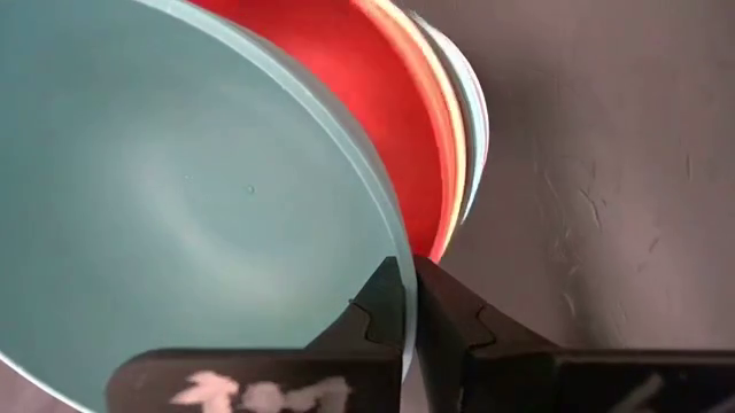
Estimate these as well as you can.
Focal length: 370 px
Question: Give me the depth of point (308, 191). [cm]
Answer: Its depth is about 12.9 centimeters.

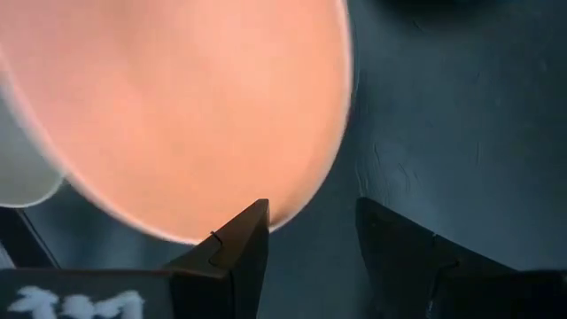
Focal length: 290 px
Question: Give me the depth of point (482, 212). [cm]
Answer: Its depth is about 26.2 centimeters.

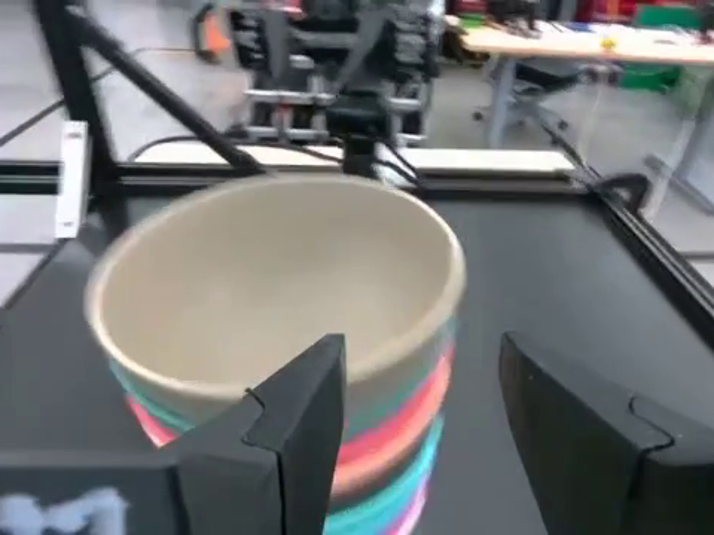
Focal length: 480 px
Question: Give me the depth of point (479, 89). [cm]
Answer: Its depth is about 386.3 centimeters.

